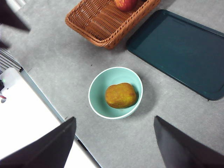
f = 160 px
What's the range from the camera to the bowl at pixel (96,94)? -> 36.9 centimetres from the camera.
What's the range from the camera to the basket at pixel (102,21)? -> 50.2 centimetres from the camera.
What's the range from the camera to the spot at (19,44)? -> 57.4 centimetres from the camera.
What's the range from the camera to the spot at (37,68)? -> 50.0 centimetres from the camera.
